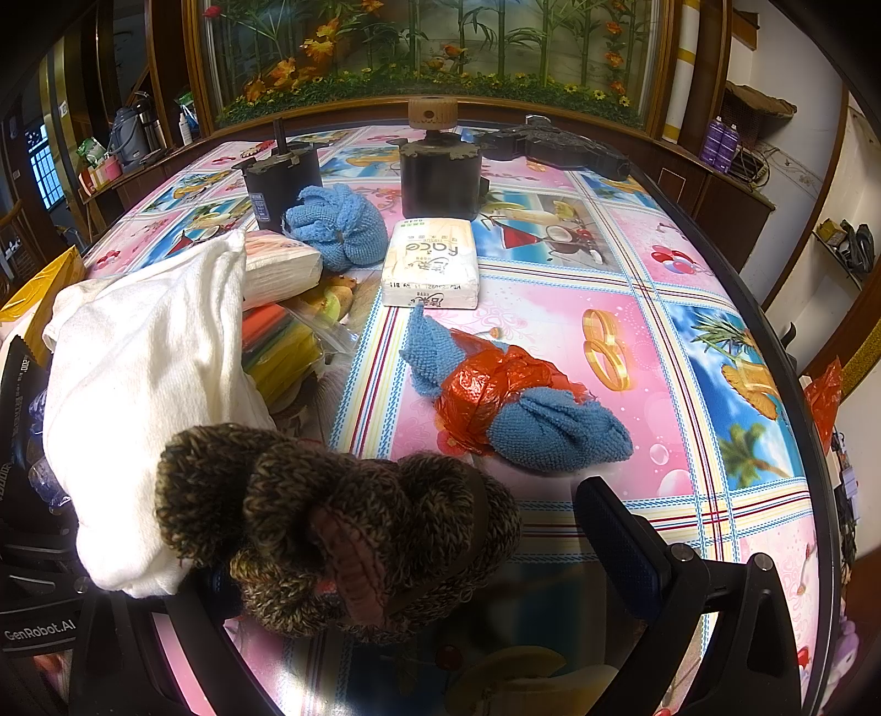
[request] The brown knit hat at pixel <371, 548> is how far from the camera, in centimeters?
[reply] Approximately 5.2 cm.
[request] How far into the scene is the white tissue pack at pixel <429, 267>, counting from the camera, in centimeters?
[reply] It's roughly 16.3 cm from the lens.
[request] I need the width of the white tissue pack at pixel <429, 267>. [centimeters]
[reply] Looks like 4.8 cm.
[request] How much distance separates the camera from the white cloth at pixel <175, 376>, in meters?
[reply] Approximately 0.064 m.
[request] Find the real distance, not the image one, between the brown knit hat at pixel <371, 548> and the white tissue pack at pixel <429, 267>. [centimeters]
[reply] About 14.0 cm apart.
